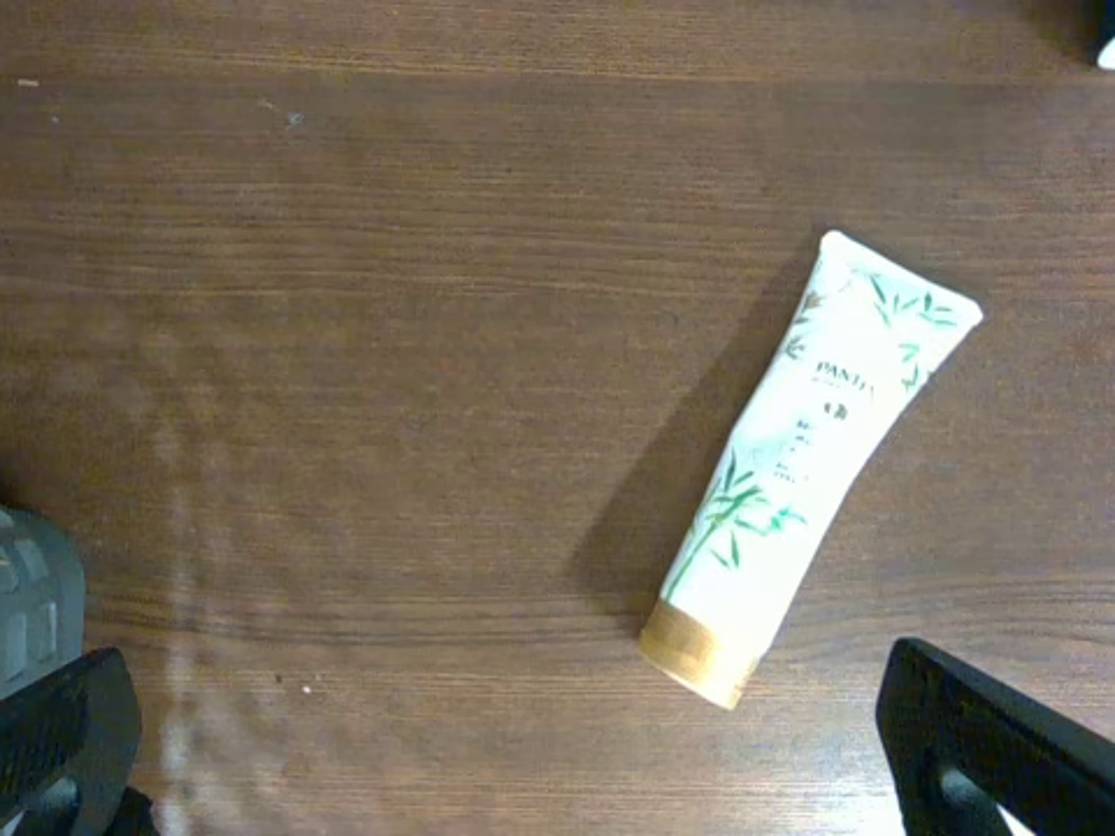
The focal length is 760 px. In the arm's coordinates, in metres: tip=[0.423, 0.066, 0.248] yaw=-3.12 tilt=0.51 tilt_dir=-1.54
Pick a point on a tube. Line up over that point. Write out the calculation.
Tube: pixel (879, 323)
Where the gripper would land: (514, 522)
Gap right in the picture ~ 0.161 m
Gap up in the picture ~ 0.092 m
Picture right, in the arm's axes = (cos(yaw), sin(yaw)) = (cos(-3.12), sin(-3.12)) = (-1.000, -0.022)
Picture up, in the arm's axes = (-sin(yaw), cos(yaw)) = (0.022, -1.000)
Move = gap right * picture right + gap up * picture up = 0.161 * (-1.000, -0.022) + 0.092 * (0.022, -1.000) = (-0.159, -0.096) m
Goal = tip + move = (0.423, 0.066) + (-0.159, -0.096) = (0.264, -0.030) m
Distance to move = sqrt((-0.159)**2 + (-0.096)**2) = 0.186 m
Lined up before the move (within 0.02 m)? 0.186 >= 0.02, so no
